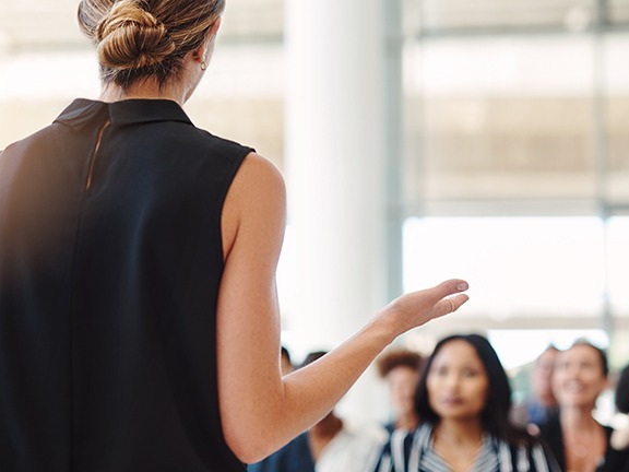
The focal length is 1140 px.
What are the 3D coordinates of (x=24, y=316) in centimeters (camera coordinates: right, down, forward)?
(-29, 8, 114)

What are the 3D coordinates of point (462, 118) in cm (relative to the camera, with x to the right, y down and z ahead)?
(107, -85, 821)

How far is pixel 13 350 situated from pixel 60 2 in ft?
26.5

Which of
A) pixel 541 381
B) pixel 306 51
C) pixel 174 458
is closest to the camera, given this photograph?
pixel 174 458

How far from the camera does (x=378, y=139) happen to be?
25.5 feet

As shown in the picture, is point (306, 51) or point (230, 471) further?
point (306, 51)

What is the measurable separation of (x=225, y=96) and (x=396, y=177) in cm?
148

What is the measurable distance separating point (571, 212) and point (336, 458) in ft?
11.7

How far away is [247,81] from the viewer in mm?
8595

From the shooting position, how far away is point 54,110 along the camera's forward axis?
346 inches

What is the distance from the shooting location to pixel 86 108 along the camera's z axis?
1.22 meters

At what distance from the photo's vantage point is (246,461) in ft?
3.83

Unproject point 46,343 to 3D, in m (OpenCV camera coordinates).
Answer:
(-0.26, 0.11, 1.13)

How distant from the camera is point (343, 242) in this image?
759 centimetres

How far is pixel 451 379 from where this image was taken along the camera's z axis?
4477mm

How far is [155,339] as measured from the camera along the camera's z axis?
1116 millimetres

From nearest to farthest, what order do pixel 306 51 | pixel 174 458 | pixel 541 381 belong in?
pixel 174 458, pixel 541 381, pixel 306 51

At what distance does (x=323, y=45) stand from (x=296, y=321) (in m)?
1.85

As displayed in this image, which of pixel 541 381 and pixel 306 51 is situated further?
pixel 306 51

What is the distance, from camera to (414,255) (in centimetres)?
807

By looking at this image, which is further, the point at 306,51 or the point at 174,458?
the point at 306,51

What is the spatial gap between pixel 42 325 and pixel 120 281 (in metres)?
0.09

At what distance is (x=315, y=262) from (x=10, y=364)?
6411 millimetres
